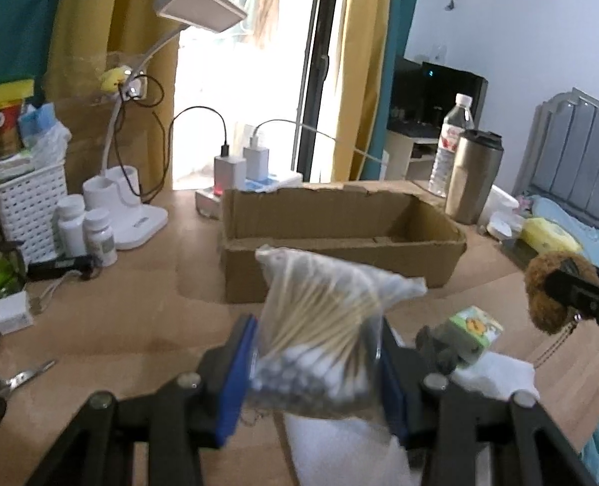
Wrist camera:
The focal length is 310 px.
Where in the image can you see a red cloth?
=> I'd need a view that shows the red cloth, and this one doesn't.
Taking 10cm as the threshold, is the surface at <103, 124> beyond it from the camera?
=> yes
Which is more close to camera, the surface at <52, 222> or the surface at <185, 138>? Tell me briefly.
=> The surface at <52, 222>.
